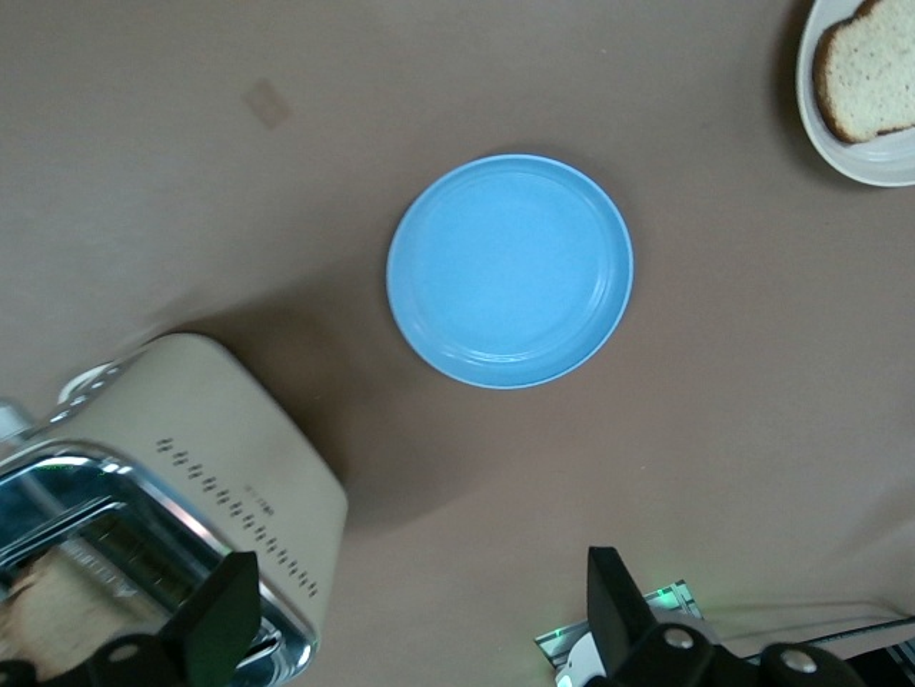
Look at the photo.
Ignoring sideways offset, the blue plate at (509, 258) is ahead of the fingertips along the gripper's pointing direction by 308 millimeters.
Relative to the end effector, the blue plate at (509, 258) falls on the right.
